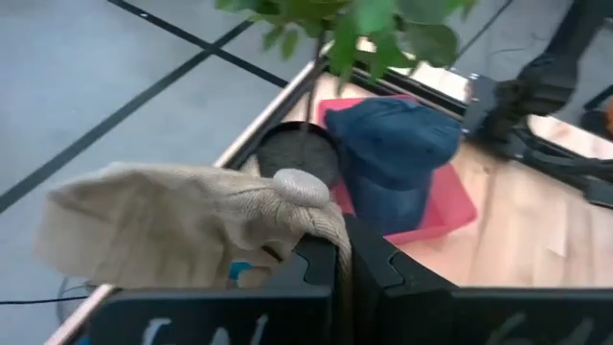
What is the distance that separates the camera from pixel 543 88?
0.471 meters

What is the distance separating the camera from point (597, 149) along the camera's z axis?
63.7 centimetres

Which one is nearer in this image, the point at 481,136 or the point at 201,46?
the point at 481,136

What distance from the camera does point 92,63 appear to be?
183.1cm

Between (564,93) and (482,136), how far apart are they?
148 millimetres

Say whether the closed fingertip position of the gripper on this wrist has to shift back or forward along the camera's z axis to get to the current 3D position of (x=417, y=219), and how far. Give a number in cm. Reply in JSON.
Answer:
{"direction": "forward", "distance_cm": 36.0}

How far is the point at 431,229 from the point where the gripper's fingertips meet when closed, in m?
0.370

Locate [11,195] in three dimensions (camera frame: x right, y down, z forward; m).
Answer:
(-1.287, 0.084, 1.331)

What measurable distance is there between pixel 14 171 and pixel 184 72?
0.976 meters

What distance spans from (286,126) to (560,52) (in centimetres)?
42.8

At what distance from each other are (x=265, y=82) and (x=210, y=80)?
0.337 m

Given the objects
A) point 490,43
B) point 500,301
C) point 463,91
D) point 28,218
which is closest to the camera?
point 500,301

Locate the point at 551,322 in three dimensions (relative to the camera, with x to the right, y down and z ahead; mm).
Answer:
(27, 17, 35)

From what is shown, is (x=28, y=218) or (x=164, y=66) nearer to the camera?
(x=28, y=218)

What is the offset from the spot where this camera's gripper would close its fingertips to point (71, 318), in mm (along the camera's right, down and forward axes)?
(-286, 147, 247)

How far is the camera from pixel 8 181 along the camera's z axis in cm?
136.1

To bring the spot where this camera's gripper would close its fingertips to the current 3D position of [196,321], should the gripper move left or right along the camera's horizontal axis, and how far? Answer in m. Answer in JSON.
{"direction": "left", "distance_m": 0.023}

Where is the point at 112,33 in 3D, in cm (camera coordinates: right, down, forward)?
(-128.4, -93.2, 200.6)

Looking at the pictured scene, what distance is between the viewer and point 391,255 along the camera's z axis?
0.073m

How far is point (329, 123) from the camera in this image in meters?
0.482

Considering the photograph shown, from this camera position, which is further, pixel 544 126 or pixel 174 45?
pixel 174 45

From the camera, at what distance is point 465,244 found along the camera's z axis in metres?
0.486

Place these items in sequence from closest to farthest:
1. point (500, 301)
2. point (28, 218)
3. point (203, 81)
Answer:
point (500, 301)
point (28, 218)
point (203, 81)

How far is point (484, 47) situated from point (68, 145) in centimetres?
291.0

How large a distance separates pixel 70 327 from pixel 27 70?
2.059 metres

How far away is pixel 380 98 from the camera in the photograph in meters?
0.423

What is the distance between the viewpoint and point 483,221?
515 millimetres
